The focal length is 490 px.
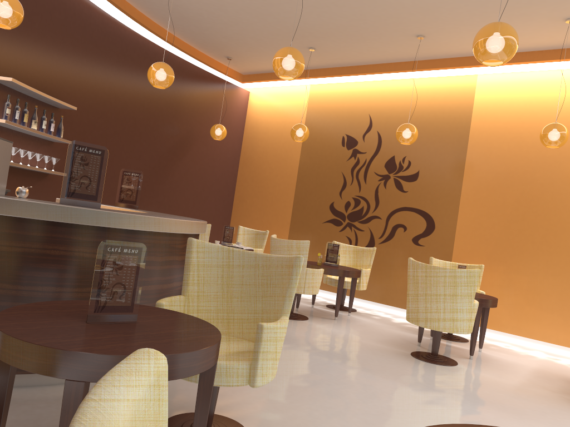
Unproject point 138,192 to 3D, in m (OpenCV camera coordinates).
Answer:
(-1.57, -0.22, 5.28)

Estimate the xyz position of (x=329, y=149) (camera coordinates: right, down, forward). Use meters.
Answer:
(0.81, -1.16, 9.02)

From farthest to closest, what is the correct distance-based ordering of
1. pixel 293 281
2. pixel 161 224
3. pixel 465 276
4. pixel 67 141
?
pixel 67 141
pixel 465 276
pixel 161 224
pixel 293 281

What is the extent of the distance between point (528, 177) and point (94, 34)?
6.44 m

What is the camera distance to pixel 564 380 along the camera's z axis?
507 centimetres

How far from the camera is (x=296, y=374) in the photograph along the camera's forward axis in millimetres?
3946

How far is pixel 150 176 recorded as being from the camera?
8.37m

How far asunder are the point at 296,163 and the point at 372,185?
5.46ft

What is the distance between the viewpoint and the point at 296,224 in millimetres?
9284

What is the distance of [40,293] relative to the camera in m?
2.91

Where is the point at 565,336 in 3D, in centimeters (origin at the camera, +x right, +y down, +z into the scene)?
(372, 163, 655)

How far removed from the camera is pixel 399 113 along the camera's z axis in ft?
27.2

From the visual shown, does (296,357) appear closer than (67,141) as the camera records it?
Yes

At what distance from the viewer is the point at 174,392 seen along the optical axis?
125 inches

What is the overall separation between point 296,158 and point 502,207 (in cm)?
383

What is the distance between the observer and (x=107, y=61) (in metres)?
7.21

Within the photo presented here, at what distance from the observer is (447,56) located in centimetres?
739

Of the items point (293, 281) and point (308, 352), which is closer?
point (293, 281)

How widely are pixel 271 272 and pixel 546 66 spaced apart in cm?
595

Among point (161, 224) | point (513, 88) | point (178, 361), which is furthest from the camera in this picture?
point (513, 88)

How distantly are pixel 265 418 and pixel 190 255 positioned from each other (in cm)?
109

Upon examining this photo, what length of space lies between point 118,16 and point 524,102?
241 inches

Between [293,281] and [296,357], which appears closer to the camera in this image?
[293,281]
